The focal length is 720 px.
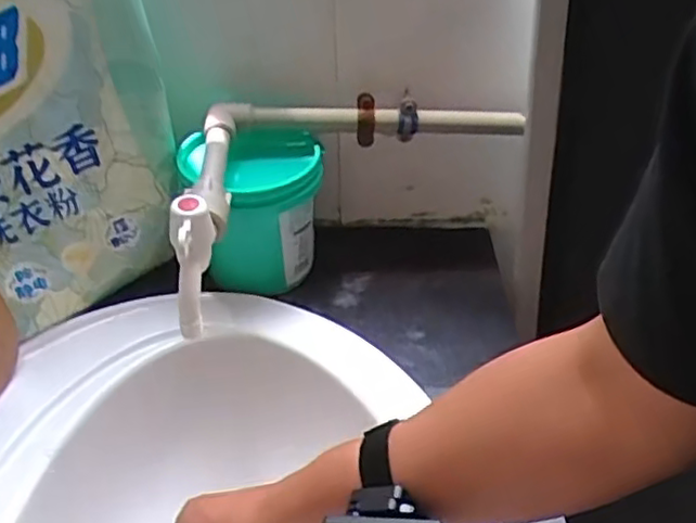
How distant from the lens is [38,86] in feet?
1.937

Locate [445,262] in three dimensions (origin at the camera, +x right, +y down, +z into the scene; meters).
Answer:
(0.100, 0.001, 0.741)

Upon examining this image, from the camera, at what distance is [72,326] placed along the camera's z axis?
632 millimetres

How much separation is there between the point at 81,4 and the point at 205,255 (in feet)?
0.791

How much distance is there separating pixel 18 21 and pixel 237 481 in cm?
41.8

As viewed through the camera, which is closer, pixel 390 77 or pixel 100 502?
pixel 100 502

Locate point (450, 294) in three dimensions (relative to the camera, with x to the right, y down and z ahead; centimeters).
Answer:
(9.9, 3.2, 69.9)

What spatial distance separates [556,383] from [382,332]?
28.6 centimetres

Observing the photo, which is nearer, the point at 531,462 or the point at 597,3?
the point at 531,462

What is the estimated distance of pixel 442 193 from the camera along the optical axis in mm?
756

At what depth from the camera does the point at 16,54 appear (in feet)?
1.902

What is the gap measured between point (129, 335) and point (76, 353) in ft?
0.151

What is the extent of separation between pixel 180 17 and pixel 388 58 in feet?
0.672

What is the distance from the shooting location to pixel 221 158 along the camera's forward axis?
25.90 inches

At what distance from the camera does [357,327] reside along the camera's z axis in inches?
25.61

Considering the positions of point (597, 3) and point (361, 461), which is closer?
point (361, 461)

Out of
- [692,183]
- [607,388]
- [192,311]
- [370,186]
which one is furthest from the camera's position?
[370,186]

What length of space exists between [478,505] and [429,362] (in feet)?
0.769

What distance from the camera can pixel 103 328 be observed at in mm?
635

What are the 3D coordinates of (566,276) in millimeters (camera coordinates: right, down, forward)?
(210, 14, 694)

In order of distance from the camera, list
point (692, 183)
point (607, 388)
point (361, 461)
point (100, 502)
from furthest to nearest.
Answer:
point (100, 502)
point (361, 461)
point (607, 388)
point (692, 183)

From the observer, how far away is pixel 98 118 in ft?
1.995

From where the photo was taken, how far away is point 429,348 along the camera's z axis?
25.16 inches
